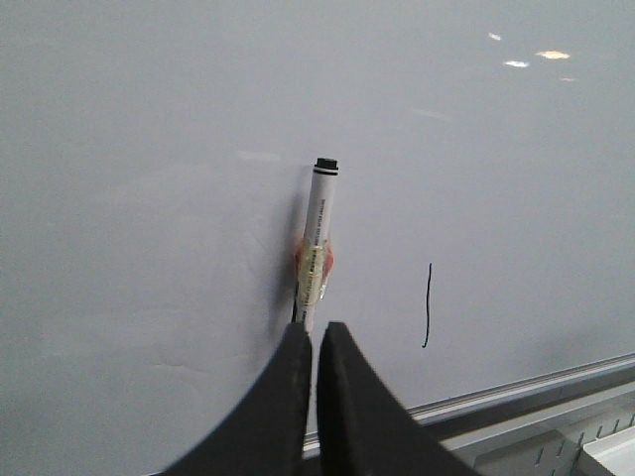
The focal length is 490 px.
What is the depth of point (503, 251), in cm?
42.3
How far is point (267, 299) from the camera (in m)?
0.319
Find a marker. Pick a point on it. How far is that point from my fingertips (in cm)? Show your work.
Where the fingertips would meet: at (316, 357), depth ≈ 11.6 cm
Marker: at (310, 290), depth ≈ 30.5 cm
Forward = object depth − fingertip depth = 30.5 − 11.6 = 18.9 cm
Right of the fingertips ≈ -0.5 cm
Down from the fingertips ≈ 1.2 cm
Straight-line distance = √(forward² + right² + down²) = √(18.9² + (-0.5)² + 1.2²) = 18.9 cm
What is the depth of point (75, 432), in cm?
28.2
